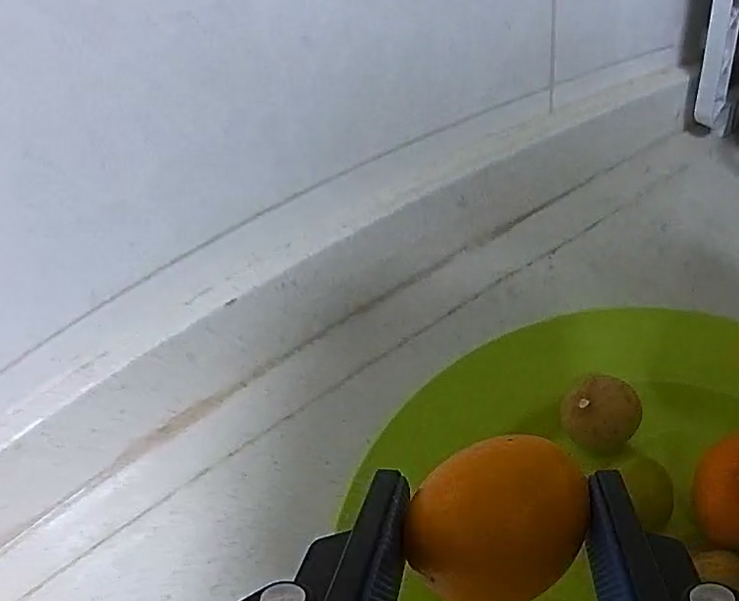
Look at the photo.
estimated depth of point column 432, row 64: 0.26 m
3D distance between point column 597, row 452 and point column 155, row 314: 0.18 m
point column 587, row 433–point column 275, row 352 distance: 0.14 m
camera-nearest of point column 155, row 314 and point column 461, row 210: point column 155, row 314
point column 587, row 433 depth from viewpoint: 0.19 m
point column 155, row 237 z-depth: 0.22 m
